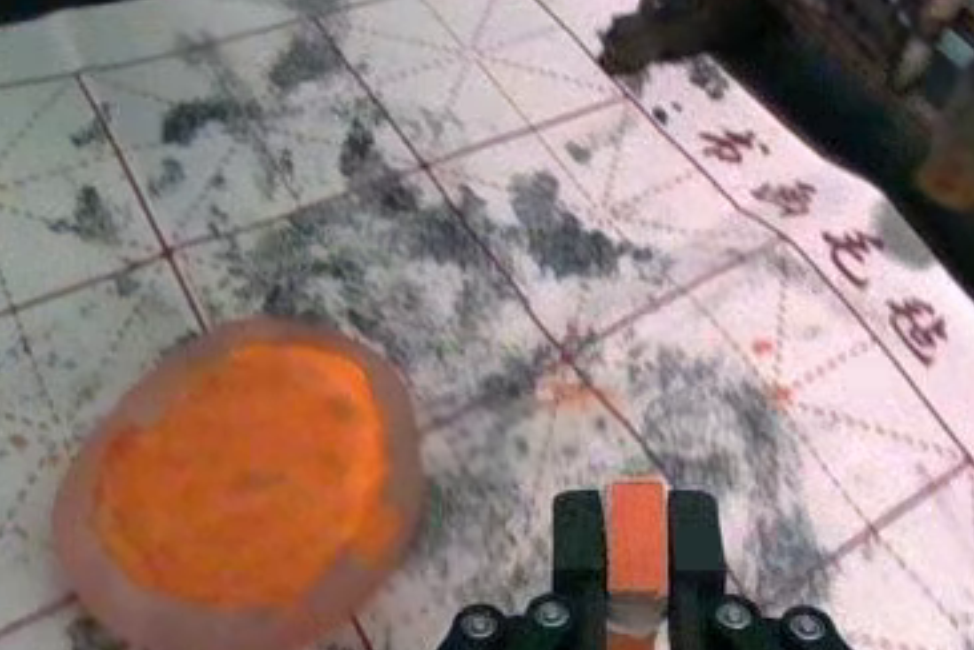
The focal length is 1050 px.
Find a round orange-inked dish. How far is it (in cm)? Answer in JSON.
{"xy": [238, 504], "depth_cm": 28.3}
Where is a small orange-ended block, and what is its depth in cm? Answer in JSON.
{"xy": [634, 499], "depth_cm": 16.0}
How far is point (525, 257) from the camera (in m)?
0.38
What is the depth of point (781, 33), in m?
0.49
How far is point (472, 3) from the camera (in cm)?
47.3
